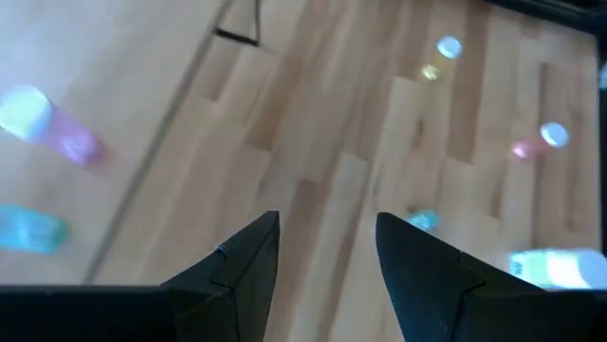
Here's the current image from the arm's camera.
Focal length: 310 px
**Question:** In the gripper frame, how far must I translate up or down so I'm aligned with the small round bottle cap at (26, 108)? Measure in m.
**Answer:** 0.031m up

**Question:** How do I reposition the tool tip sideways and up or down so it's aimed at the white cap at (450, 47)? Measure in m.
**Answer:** 0.179m to the right, then 0.075m up

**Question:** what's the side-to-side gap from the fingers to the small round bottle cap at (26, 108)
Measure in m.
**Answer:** 0.169m to the left

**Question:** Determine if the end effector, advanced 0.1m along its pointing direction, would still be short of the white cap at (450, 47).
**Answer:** Yes

